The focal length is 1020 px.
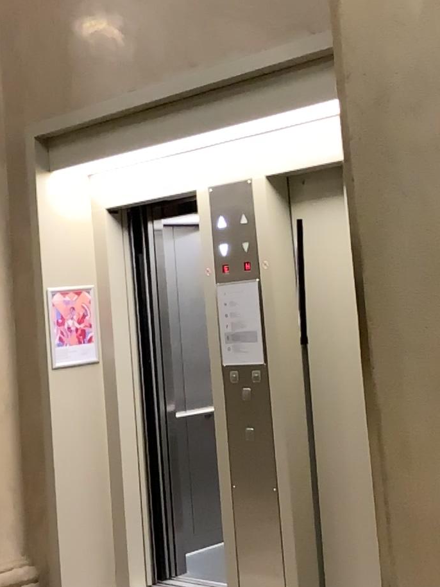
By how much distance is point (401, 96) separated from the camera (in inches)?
116

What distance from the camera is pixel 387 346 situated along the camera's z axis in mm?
3018

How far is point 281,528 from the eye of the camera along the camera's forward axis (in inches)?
196

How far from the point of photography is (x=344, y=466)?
15.9ft

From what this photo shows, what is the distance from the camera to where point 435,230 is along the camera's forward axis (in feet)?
9.52

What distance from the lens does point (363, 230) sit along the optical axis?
308 cm
